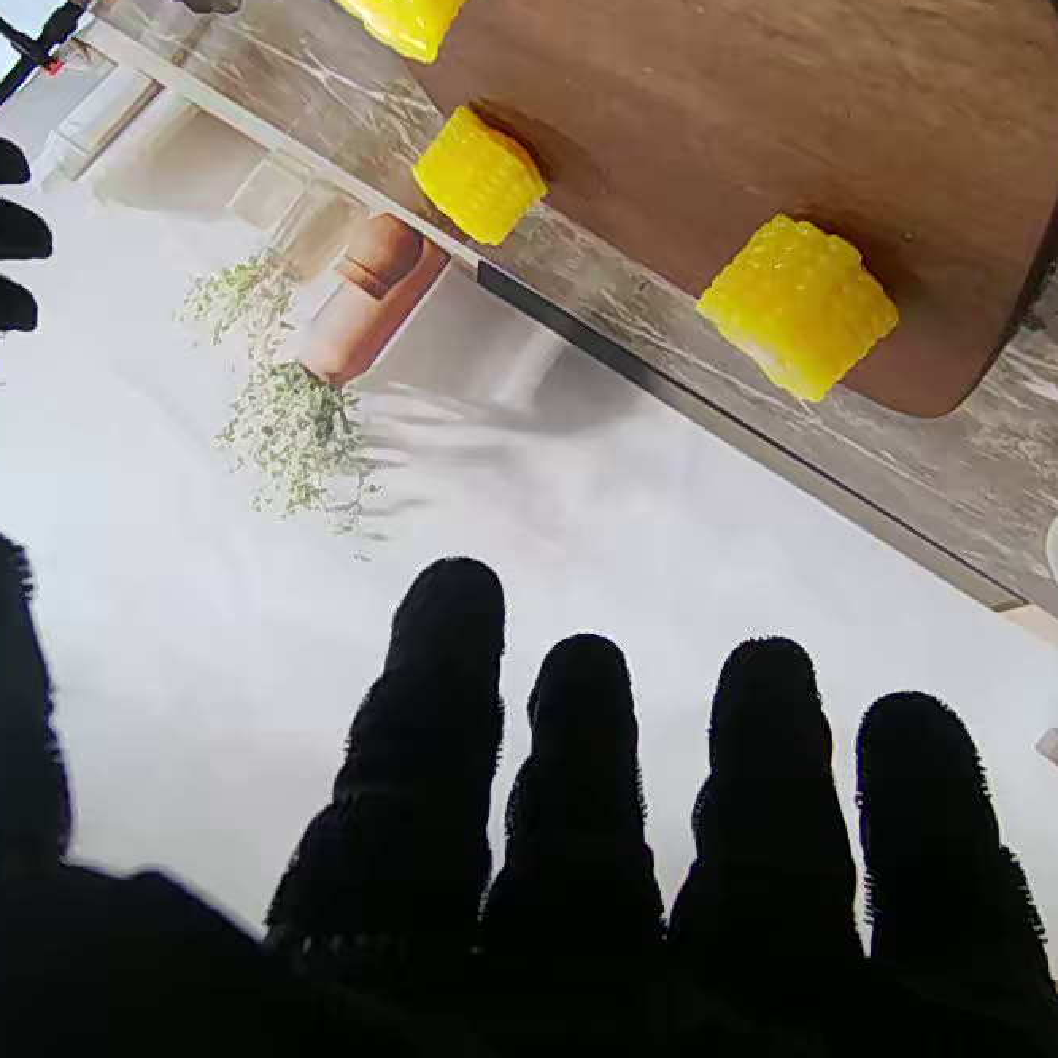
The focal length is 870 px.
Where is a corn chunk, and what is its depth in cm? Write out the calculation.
Location: (801, 308)
Edge pixels: (742, 249), (861, 357)
Span in pixels = √((861 - 742)² + (357 - 249)²) = 161 px
Real span ≈ 4.4 cm
Distance from the camera = focal length × real span / span in pixels = 870 × 4.4 / 161 = 23.8 cm
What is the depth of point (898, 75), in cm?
17.0
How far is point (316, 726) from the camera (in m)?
0.683
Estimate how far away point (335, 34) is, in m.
0.423
